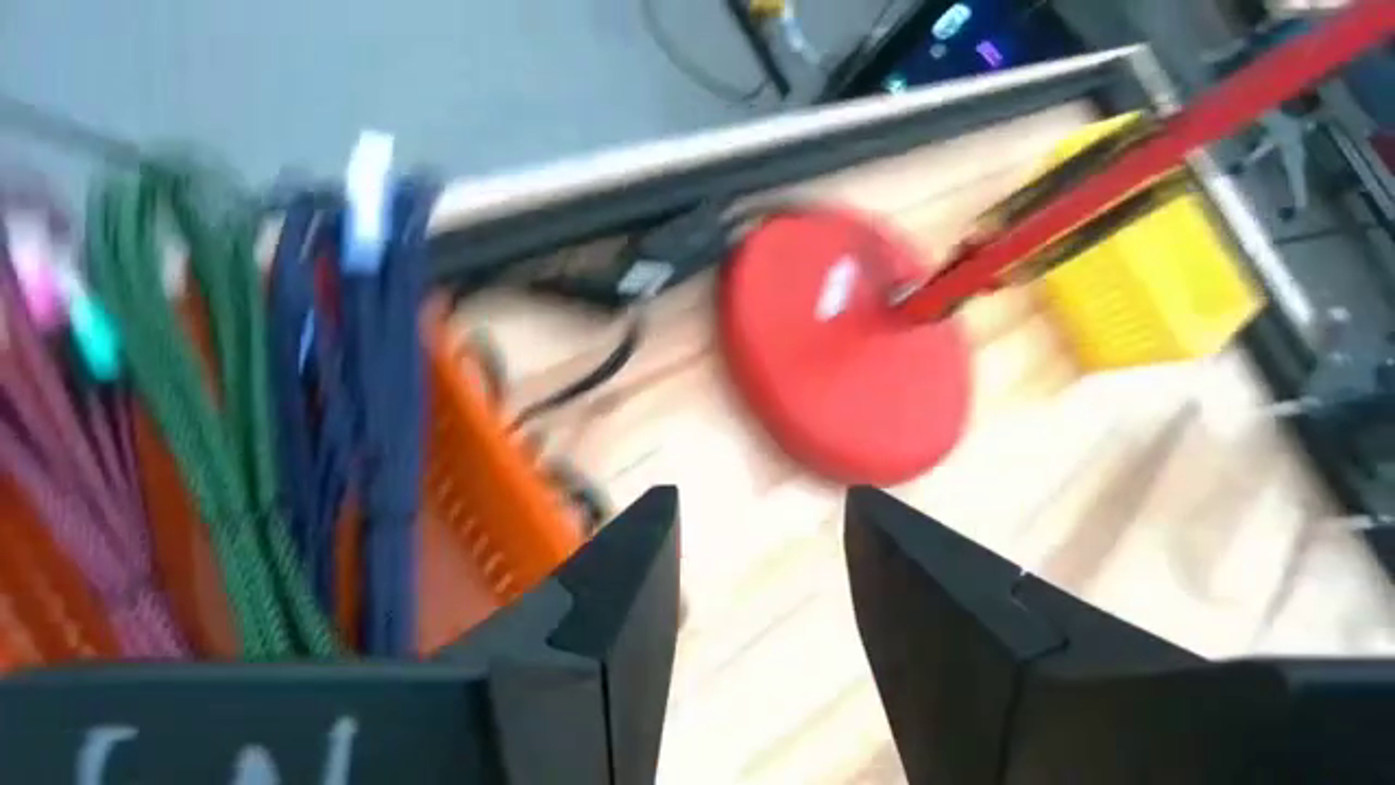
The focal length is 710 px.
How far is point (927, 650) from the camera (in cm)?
7.7
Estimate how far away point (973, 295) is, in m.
0.295
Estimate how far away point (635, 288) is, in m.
0.289
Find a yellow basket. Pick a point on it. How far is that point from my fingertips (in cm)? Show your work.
Where the fingertips would meet: pixel (769, 522), depth ≈ 11.0 cm
Yellow basket: pixel (1149, 297), depth ≈ 40.7 cm
Ahead = object depth − fingertip depth = 40.7 − 11.0 = 29.7 cm
Right of the fingertips ≈ 24.9 cm
Down from the fingertips ≈ -7.8 cm
Straight-line distance = √(ahead² + right² + down²) = √(29.7² + 24.9² + (-7.8)²) = 39.5 cm
